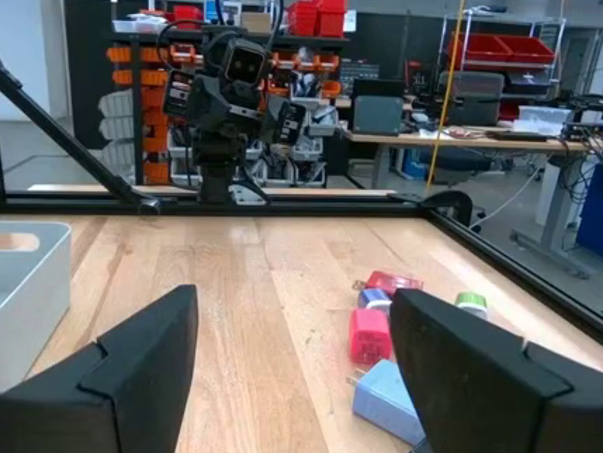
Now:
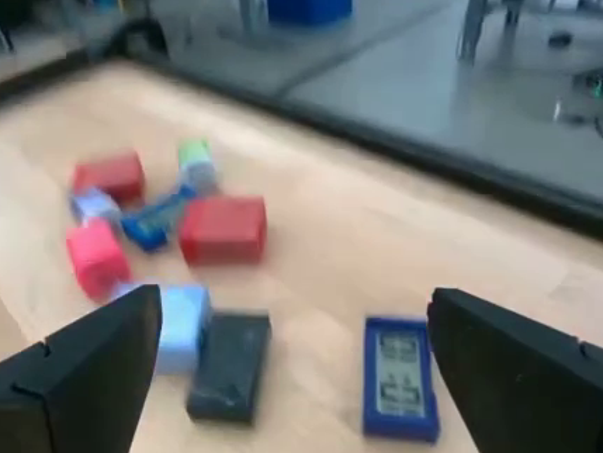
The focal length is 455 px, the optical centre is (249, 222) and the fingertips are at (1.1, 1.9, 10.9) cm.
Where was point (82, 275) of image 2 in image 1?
[356, 336]
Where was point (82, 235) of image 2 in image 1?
[364, 314]
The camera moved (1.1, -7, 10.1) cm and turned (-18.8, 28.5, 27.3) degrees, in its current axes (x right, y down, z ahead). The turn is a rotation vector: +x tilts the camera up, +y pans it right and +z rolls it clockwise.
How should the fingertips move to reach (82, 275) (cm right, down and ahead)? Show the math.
Same point in image 1: (356, 336)
Lens distortion: small
Corrected for the turn = (356, 336) rotated by (18.8, -28.5, -27.3) degrees = (136, 180)
Disparity in y = 180 − 275 = -95 px
Pixels from centre = 180 − 222 = -42 px
Depth = (focal length × move down − pixels from centre × move ahead) ÷ disparity = (455 × (-7) − (-42) × 10.1) ÷ (-95) = (-3185 − (-424.2)) ÷ (-95) = -2760.8 ÷ (-95) = 29.1 cm
Right of the camera = (x − centre x) × depth ÷ focal length = (82 − 249) × 29.1 ÷ 455 = -10.7 cm
Down from the camera = (y − centre y) × depth ÷ focal length = (275 − 222) × 29.1 ÷ 455 = 3.4 cm
From the fingertips = (right, down, depth) − fingertips = (-10.7, 3.4, 29.1) − (1.1, 1.9, 10.9) = (-11.8, 1.5, 18.2) cm
Is that point where the fingertips would close? no
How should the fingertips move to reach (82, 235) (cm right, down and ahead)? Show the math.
Same point in image 1: (364, 314)
Lens distortion: small
Corrected for the turn = (364, 314) rotated by (18.8, -28.5, -27.3) degrees = (133, 157)
Disparity in y = 157 − 235 = -78 px
Pixels from centre = 157 − 222 = -65 px
Depth = (focal length × move down − pixels from centre × move ahead) ÷ disparity = (455 × (-7) − (-65) × 10.1) ÷ (-78) = (-3185 − (-656.5)) ÷ (-78) = -2528.5 ÷ (-78) = 32.4 cm
Right of the camera = (x − centre x) × depth ÷ focal length = (82 − 249) × 32.4 ÷ 455 = -11.9 cm
Down from the camera = (y − centre y) × depth ÷ focal length = (235 − 222) × 32.4 ÷ 455 = 0.9 cm
From the fingertips = (right, down, depth) − fingertips = (-11.9, 0.9, 32.4) − (1.1, 1.9, 10.9) = (-13.0, -1.0, 21.5) cm
Is that point where the fingertips would close? no
